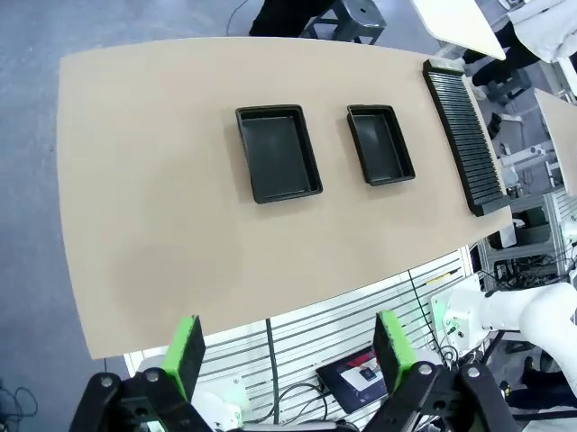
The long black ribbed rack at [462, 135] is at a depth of 833 millimetres.
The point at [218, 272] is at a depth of 553 millimetres.
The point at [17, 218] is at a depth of 1086 millimetres.
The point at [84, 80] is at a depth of 507 millimetres.
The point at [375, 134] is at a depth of 732 millimetres.
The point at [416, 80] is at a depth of 832 millimetres.
